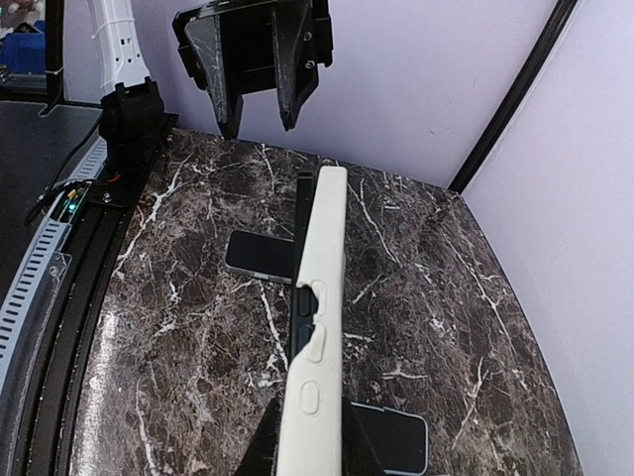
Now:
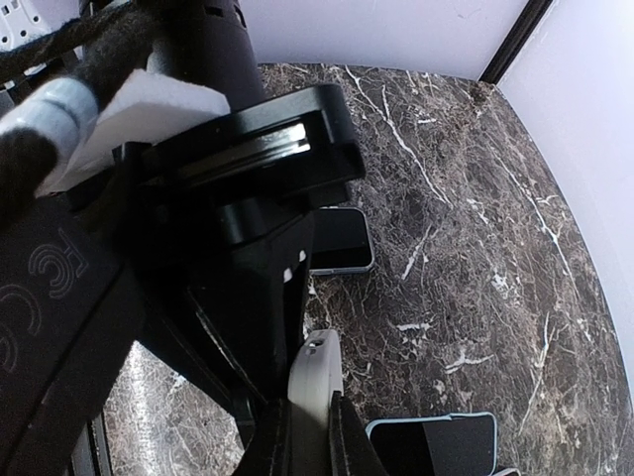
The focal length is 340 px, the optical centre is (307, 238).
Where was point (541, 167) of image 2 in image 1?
[488, 254]
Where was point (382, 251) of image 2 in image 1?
hidden
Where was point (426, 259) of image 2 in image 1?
[374, 294]
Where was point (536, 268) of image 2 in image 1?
[472, 322]
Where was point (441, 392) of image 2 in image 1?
[377, 391]
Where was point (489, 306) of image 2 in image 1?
[426, 339]
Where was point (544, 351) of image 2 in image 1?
[477, 385]
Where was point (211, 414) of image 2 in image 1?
[183, 358]
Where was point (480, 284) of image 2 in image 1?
[419, 322]
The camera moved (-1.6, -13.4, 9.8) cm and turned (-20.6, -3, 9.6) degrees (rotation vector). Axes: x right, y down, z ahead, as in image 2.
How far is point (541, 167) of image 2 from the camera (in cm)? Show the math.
Match in image 1: (488, 254)
Lens distortion: too large to triangulate
Depth by eye ≈ 50.1 cm
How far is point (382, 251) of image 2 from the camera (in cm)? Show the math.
Match in image 1: hidden, so can't triangulate
Depth by eye ≈ 36.8 cm
